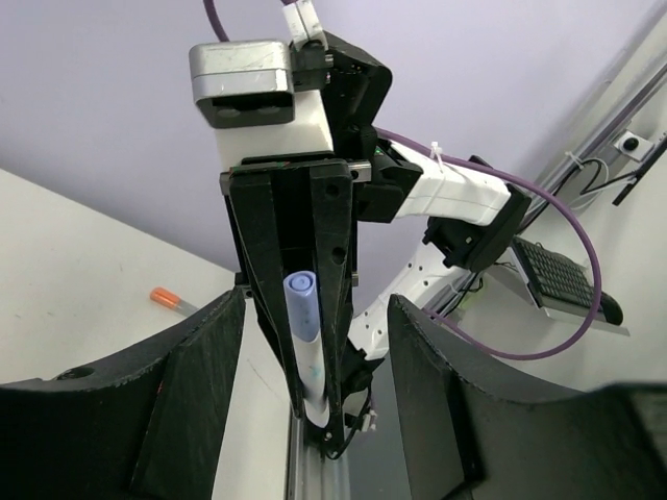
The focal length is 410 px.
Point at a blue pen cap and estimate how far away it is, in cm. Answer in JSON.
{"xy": [299, 285], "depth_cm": 15.1}
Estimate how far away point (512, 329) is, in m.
1.156
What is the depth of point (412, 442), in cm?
10.5
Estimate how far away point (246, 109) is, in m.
0.181
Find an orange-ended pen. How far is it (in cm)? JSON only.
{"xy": [161, 296], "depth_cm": 67.0}
